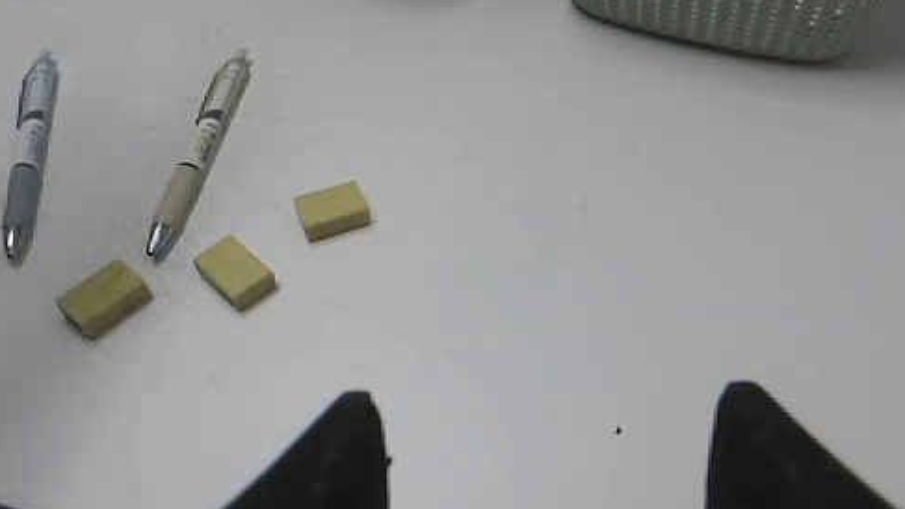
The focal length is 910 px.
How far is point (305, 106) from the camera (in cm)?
47.5
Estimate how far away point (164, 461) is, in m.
0.352
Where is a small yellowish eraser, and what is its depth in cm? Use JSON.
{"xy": [242, 277], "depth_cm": 39.4}
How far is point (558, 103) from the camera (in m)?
0.483
